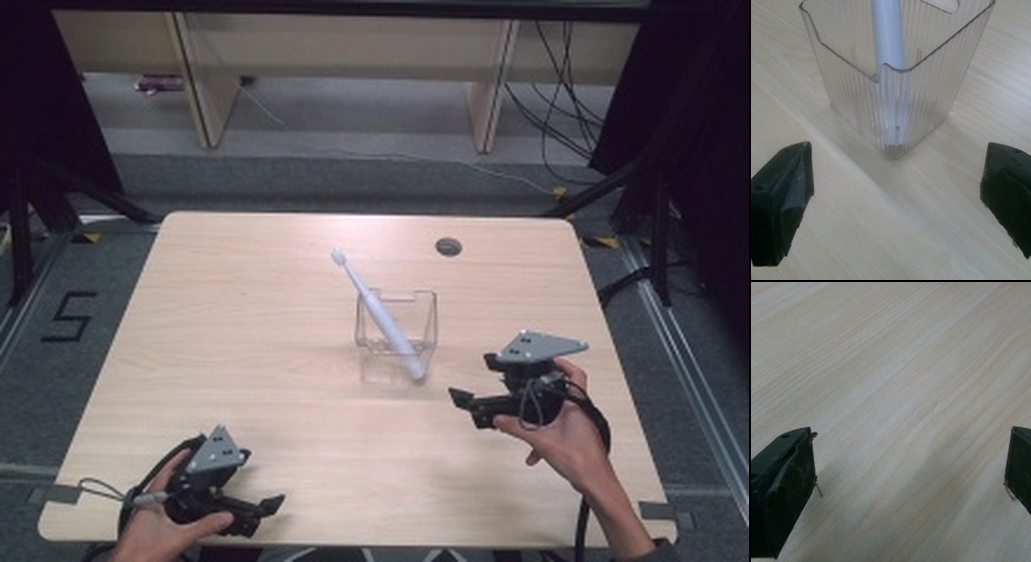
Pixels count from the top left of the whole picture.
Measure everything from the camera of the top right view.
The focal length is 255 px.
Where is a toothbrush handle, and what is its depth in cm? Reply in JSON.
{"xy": [889, 34], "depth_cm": 19.9}
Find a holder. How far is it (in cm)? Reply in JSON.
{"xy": [896, 86], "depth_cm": 15.1}
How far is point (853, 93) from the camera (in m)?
0.203
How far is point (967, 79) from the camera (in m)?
0.291
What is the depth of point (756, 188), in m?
0.067
